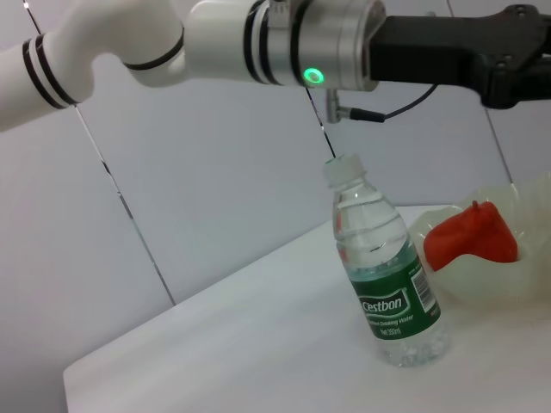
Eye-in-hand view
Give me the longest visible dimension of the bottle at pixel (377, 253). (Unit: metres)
approximately 0.178 m
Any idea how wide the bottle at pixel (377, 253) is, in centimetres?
approximately 5.8 cm
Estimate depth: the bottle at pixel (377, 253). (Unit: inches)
approximately 16.0 in
